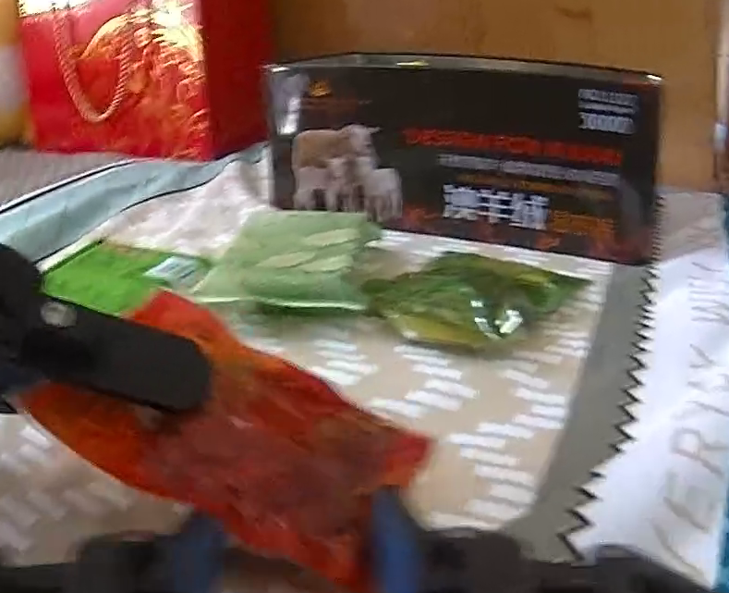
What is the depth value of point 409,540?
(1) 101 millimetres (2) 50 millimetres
(1)
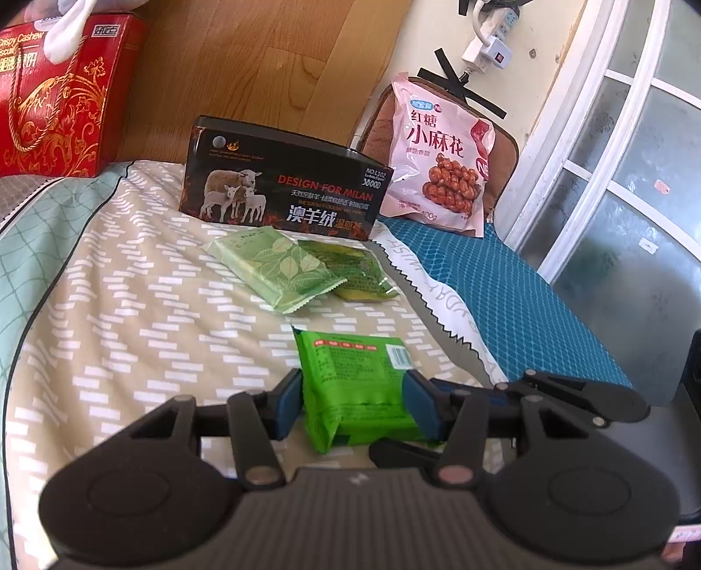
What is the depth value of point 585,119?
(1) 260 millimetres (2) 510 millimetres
(2)
